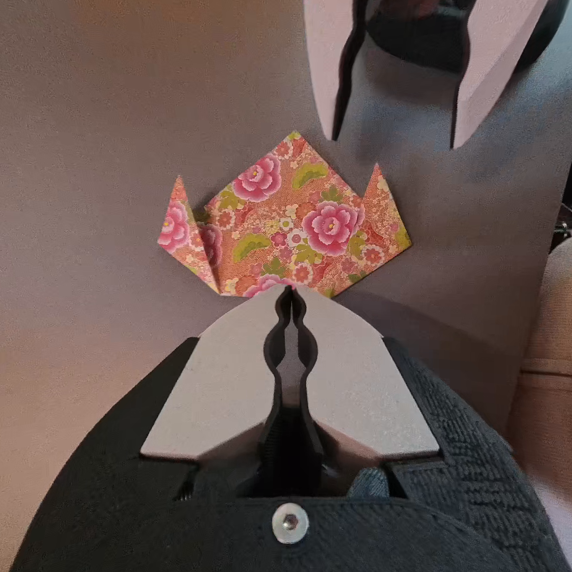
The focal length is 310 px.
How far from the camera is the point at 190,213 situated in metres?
0.182

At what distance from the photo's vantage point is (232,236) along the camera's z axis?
0.620ft

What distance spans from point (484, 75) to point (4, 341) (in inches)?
10.66

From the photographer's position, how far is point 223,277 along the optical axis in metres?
0.182

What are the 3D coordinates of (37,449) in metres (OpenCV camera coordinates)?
(-0.133, 0.088, 0.162)

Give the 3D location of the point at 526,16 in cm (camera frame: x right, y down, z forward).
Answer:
(8.5, -9.4, 11.5)

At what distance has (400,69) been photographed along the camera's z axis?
0.217m

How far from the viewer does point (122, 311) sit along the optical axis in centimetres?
18.2

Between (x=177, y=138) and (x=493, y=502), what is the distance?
236 mm

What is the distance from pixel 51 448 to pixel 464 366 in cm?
22.6

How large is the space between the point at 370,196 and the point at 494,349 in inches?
4.31

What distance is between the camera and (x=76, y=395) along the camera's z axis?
169 millimetres

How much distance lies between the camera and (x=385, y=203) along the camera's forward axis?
7.24 inches

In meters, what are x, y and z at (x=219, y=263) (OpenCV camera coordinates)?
(-0.039, -0.012, 0.185)

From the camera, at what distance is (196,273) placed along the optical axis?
18.4 centimetres

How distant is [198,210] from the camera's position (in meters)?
0.197

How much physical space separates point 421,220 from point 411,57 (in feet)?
0.382

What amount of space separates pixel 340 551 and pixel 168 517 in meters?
0.028
